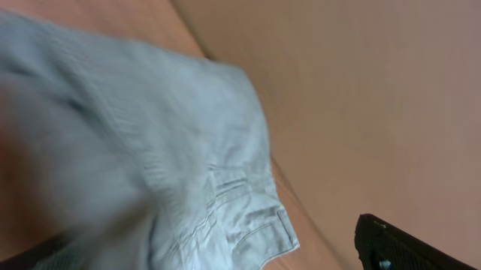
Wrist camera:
The grey cloth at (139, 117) — how far ahead of the fingertips along the approach axis? Roughly is fine. Tell me briefly.
The grey cloth: 124 mm.
Estimate the left/right move needed to align the gripper with the grey cloth. Roughly is fine. Tell me briefly.
Looks like 87 mm left.
